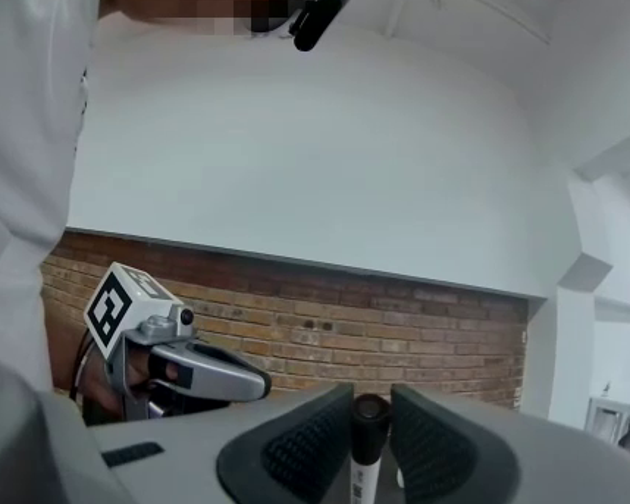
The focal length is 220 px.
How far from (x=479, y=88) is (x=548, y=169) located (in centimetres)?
75.5

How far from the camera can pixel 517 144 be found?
948mm

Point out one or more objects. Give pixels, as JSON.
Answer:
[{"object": "marker", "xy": [367, 460]}]

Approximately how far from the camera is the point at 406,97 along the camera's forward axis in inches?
39.32

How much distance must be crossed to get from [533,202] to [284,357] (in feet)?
4.883

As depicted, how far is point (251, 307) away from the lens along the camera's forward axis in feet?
2.882

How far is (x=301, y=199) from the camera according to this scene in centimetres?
83.6

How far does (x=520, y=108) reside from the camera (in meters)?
1.062

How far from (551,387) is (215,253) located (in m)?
1.661

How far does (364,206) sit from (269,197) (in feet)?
1.174

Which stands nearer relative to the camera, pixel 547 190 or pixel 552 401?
pixel 552 401

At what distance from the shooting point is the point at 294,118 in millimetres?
946

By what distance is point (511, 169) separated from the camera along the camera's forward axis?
891 mm

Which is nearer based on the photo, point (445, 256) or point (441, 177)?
point (445, 256)

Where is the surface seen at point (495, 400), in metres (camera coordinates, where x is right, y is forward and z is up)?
(0.853, 0.701, -0.727)

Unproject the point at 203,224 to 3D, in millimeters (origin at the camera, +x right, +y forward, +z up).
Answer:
(-417, 825, 107)

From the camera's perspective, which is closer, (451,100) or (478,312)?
(478,312)

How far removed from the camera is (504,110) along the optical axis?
1032 mm
